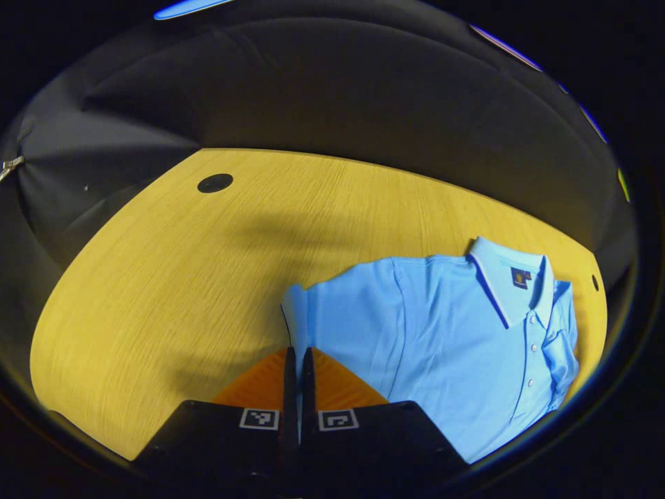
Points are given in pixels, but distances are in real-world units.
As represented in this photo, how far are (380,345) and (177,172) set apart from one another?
0.407m

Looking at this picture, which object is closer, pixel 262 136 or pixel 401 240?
pixel 401 240

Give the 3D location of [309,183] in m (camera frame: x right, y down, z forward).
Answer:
(-0.029, -0.100, 0.285)

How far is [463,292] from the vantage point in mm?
187

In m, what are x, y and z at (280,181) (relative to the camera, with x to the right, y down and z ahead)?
(-0.069, -0.105, 0.285)

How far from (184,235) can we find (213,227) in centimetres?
3.5

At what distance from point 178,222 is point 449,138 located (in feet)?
1.222

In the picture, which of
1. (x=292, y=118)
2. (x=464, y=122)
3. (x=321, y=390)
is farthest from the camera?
(x=292, y=118)

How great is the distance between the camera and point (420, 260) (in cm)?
21.0

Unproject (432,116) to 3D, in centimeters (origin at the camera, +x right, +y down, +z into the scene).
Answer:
(13.3, -18.9, 21.3)

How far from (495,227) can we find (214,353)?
37.9 centimetres

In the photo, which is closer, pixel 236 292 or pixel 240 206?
pixel 236 292

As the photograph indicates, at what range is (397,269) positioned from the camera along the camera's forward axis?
200 mm

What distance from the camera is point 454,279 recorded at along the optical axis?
0.196 meters

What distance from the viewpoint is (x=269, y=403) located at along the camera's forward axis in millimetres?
70

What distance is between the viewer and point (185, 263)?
0.185 metres

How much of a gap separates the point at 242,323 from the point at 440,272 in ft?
0.606

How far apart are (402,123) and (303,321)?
28.6 centimetres

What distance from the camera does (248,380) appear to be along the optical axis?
3.44 inches

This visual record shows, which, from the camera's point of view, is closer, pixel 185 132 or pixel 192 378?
pixel 192 378

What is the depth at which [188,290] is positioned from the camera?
0.544ft

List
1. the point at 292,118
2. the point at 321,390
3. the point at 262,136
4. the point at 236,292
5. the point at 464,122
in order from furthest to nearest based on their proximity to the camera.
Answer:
the point at 262,136 > the point at 292,118 > the point at 464,122 > the point at 236,292 > the point at 321,390

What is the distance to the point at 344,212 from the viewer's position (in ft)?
0.827
